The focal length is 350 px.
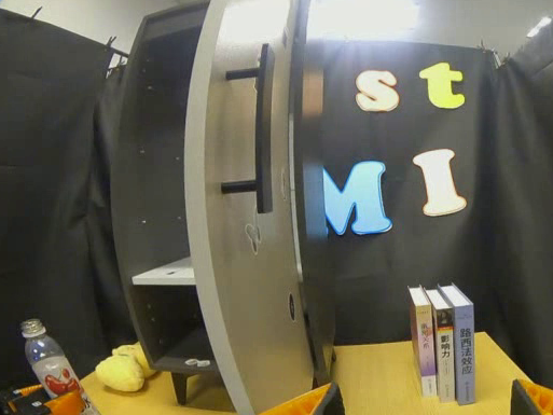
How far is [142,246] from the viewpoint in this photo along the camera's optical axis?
2.253ft

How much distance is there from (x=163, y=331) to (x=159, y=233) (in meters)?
0.240

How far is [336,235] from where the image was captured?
3.939 ft

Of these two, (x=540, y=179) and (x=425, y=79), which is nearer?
(x=540, y=179)

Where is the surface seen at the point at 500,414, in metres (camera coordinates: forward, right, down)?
(0.415, 0.363, 0.438)

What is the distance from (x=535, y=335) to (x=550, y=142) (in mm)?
741

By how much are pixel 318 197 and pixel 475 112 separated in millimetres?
950

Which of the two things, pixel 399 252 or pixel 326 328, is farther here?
pixel 399 252

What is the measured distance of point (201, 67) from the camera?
211 millimetres

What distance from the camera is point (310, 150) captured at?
62.8 centimetres

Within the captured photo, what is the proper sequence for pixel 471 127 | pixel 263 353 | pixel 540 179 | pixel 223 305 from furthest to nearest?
pixel 471 127 > pixel 540 179 > pixel 263 353 > pixel 223 305

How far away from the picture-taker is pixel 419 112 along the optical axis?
1237 mm

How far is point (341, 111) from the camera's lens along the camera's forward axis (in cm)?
130.0

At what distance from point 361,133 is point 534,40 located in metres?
0.796

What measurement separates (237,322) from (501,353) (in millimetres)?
767

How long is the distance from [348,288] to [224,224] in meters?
0.995

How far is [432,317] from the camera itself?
0.544 m

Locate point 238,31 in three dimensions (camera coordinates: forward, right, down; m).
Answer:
(0.251, -0.047, -0.160)

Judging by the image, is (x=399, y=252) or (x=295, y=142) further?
(x=399, y=252)

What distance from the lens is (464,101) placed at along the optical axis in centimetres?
121.0

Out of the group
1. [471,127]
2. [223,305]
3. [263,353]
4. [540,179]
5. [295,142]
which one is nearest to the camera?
[223,305]

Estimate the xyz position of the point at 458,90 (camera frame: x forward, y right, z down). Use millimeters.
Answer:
(1230, 720, -593)

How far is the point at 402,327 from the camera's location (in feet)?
3.460
